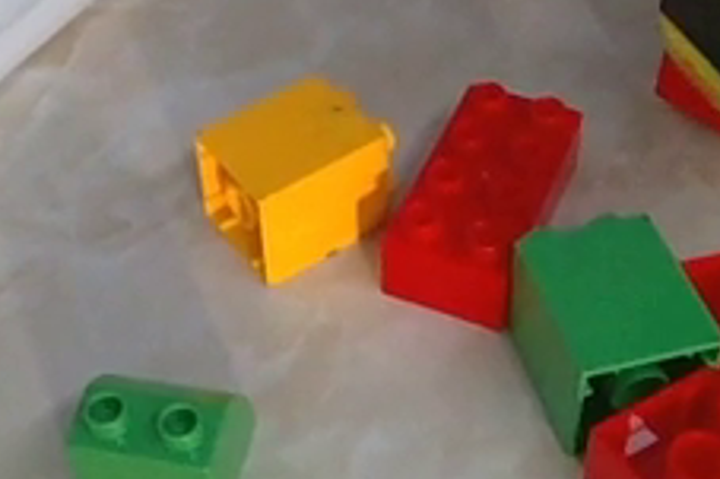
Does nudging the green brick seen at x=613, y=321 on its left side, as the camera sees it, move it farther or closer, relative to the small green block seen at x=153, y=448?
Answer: farther
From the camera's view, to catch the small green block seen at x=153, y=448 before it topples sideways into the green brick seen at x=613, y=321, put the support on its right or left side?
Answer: right
